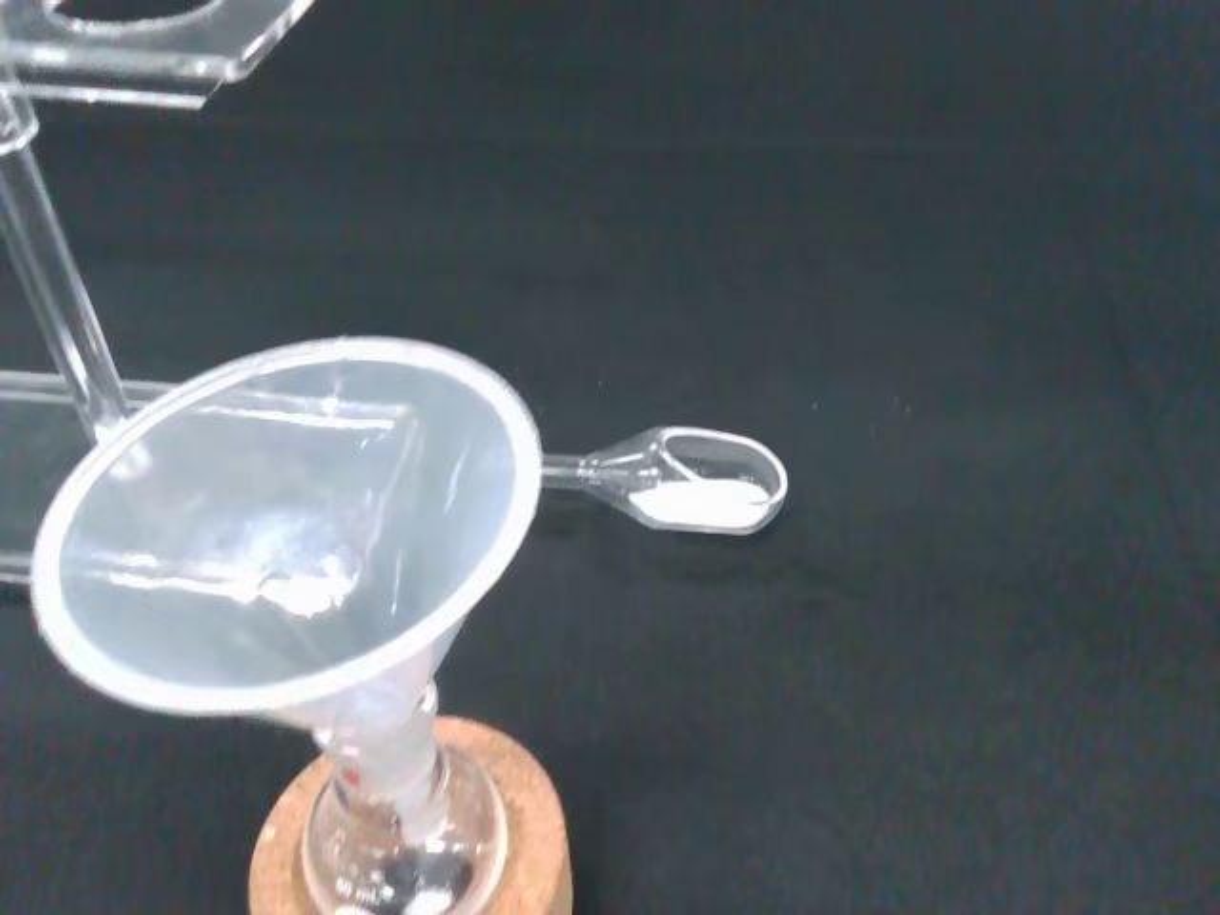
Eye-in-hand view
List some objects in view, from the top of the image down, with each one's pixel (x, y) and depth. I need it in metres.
clear acrylic stand: [46, 52], 0.277 m
white powder: [729, 506], 0.407 m

